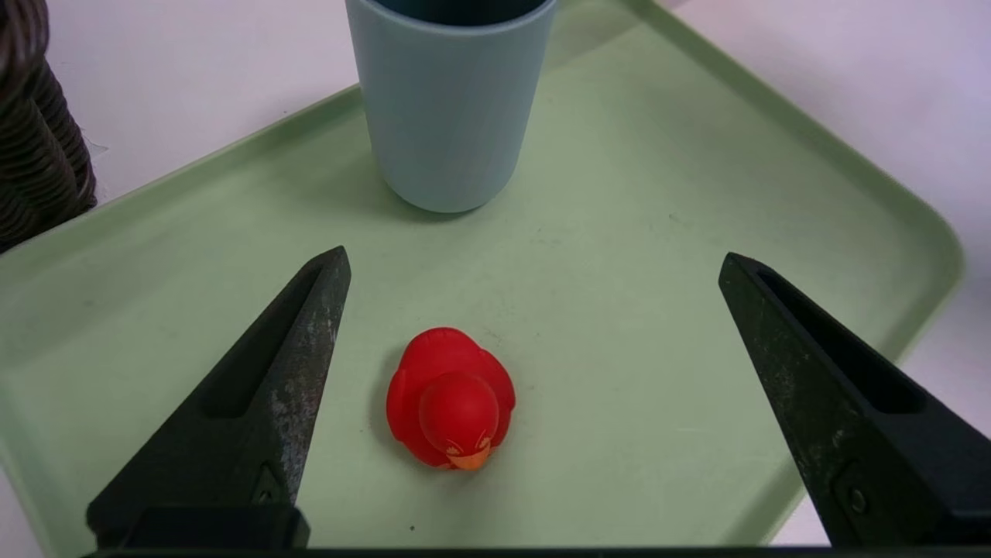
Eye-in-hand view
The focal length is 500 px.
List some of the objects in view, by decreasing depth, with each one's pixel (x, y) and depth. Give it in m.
green tray: [643, 416]; 0.203 m
blue-grey cup: [448, 87]; 0.160 m
red rubber duck: [450, 402]; 0.156 m

